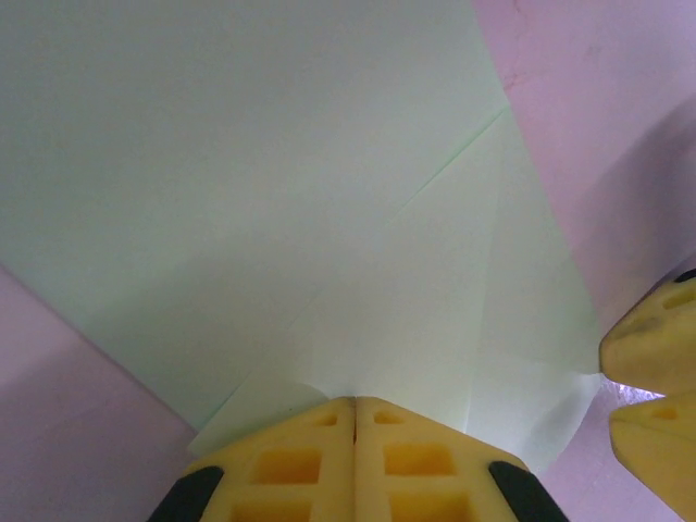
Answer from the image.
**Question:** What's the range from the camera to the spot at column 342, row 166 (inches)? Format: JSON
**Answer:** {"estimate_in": 3.3}

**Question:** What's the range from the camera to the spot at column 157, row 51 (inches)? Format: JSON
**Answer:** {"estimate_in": 2.6}

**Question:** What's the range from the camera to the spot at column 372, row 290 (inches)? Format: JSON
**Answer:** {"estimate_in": 3.6}

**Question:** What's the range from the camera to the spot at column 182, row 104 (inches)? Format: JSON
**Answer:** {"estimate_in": 2.7}

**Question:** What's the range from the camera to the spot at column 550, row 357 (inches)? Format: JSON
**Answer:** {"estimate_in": 5.0}

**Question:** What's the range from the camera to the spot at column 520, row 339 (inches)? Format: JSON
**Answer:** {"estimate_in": 4.7}

